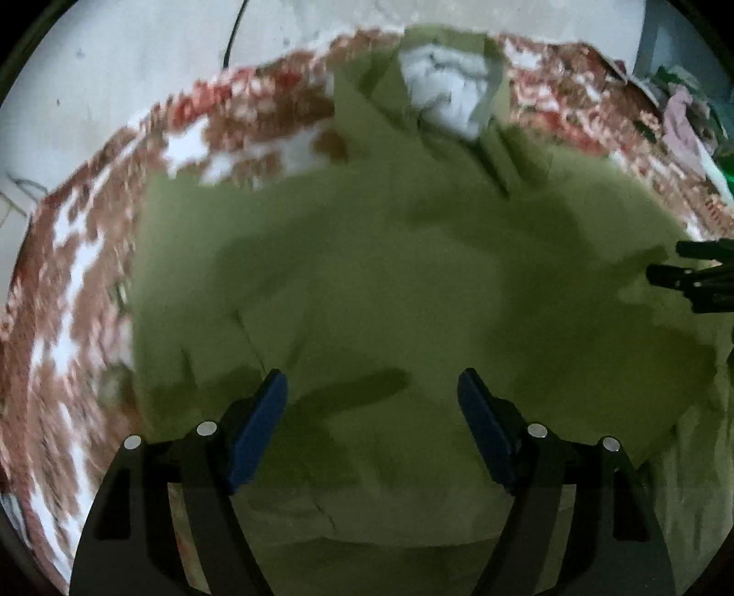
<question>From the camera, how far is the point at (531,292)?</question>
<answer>Roughly 16.9 centimetres.</answer>
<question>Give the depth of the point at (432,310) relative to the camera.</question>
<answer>Somewhere near 16.4 centimetres.</answer>
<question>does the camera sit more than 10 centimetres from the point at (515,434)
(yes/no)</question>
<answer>No.</answer>
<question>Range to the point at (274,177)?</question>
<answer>Roughly 26.2 centimetres from the viewpoint.</answer>
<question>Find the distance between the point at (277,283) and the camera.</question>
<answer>The depth is 16.7 centimetres.</answer>
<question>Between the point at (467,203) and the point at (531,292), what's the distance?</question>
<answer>approx 8.5 centimetres</answer>
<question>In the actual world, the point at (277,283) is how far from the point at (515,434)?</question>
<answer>approx 15.0 centimetres</answer>
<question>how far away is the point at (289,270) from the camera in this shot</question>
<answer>It's 17.2 centimetres away.</answer>
